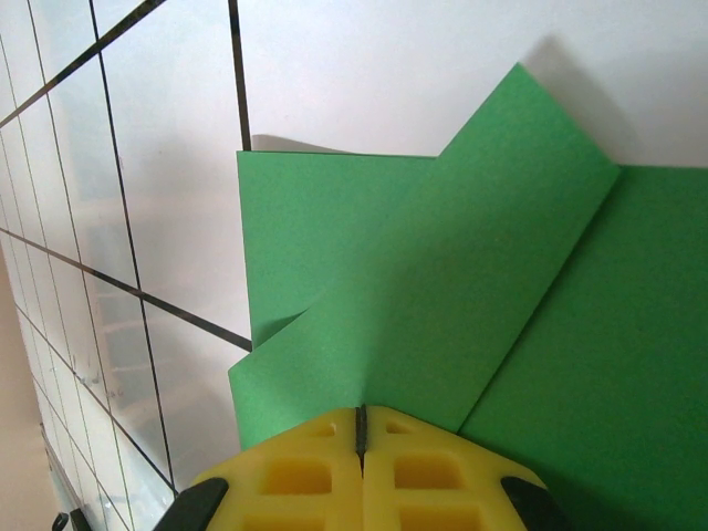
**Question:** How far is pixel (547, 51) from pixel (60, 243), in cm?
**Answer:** 32.3 centimetres

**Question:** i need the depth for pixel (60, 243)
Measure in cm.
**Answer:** 29.0 centimetres

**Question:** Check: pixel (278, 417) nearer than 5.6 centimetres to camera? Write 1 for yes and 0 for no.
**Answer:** 0

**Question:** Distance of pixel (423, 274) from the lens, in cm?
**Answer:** 7.6 centimetres

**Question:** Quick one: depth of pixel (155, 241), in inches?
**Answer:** 6.5 inches

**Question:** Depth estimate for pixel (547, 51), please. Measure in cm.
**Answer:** 5.5 centimetres

